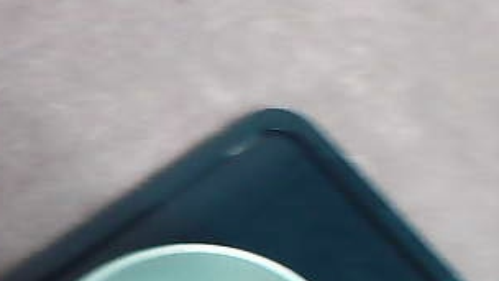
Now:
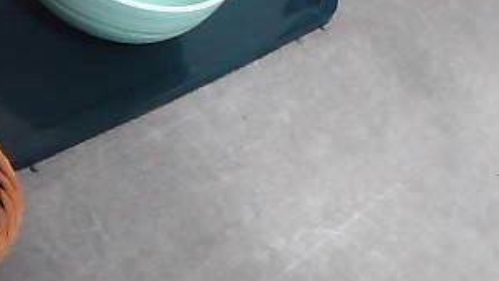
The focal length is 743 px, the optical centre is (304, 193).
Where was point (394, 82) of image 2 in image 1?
out of view
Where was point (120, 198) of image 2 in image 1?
out of view
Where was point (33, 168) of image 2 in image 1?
out of view
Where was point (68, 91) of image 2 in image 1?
out of view
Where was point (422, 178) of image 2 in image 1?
out of view
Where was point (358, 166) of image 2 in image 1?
out of view
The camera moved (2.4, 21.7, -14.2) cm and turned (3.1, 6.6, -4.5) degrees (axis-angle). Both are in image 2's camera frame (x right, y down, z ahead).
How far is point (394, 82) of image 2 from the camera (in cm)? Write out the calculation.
In image 1: out of view, so can't triangulate
Depth ≈ 48.7 cm
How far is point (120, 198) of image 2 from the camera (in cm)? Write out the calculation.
In image 1: out of view, so can't triangulate
Depth ≈ 35.5 cm
